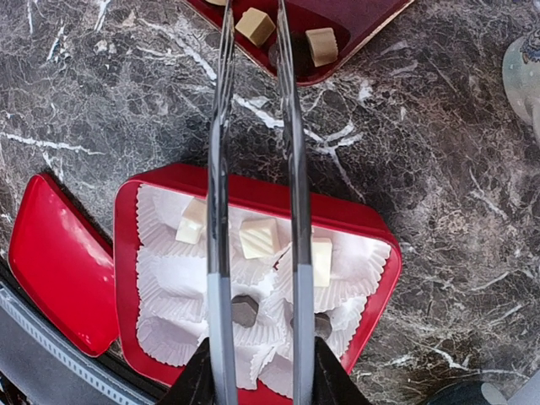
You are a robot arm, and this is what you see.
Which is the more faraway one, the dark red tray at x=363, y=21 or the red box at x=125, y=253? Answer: red box
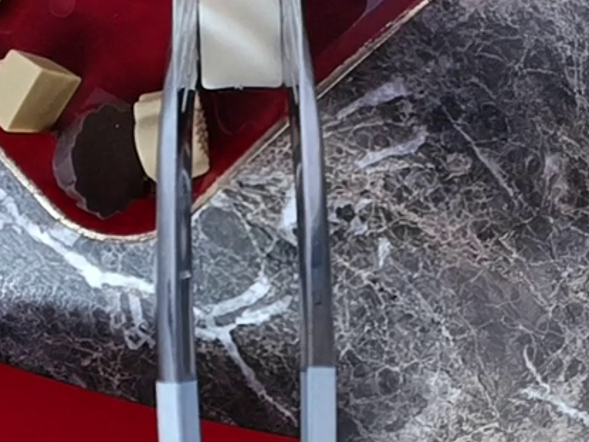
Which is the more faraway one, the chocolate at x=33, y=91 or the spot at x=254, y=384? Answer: spot at x=254, y=384
